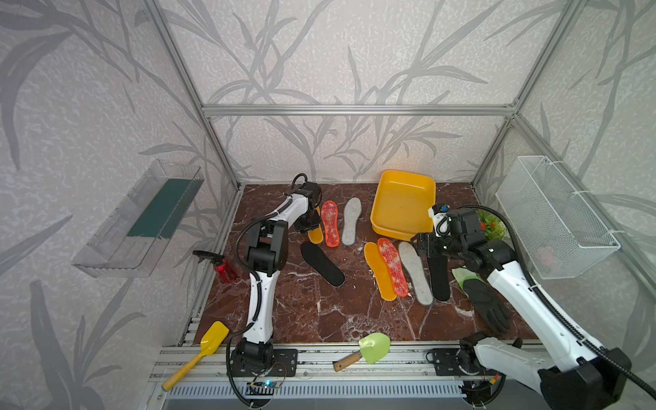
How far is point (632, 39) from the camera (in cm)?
59.7
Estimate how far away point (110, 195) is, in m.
0.617
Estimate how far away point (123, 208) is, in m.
0.648
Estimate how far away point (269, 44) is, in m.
0.807
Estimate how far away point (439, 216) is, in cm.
68.7
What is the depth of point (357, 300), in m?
0.872
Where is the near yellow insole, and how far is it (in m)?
(372, 254), 0.984 m
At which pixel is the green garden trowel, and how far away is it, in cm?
(373, 347), 77.6 cm
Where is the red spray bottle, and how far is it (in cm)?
(226, 275), 90.4 cm
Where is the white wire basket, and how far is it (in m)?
(569, 238), 0.617 m
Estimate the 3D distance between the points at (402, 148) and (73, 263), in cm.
108.7
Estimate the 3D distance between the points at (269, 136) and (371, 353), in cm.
90.0
